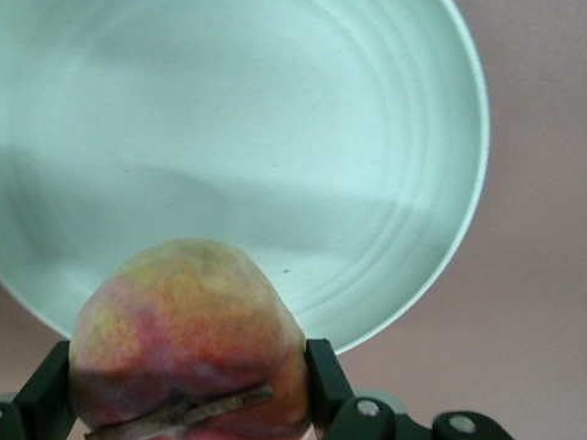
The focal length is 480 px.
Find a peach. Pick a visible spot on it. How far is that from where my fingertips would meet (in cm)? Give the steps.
Where the fingertips would meet: pixel (194, 370), depth: about 16.4 cm
Peach: pixel (189, 327), depth: about 13.5 cm
Ahead = object depth - fingertip depth = 13.5 - 16.4 = -2.9 cm
Right of the fingertips: about 0.0 cm
Down from the fingertips: about -2.3 cm
Total distance = sqrt(ahead^2 + right^2 + down^2) = sqrt((-2.9)^2 + 0.0^2 + (-2.3)^2) = 3.7 cm
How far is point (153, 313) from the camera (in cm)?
13.8
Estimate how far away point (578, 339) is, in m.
0.264
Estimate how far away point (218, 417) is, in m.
0.131
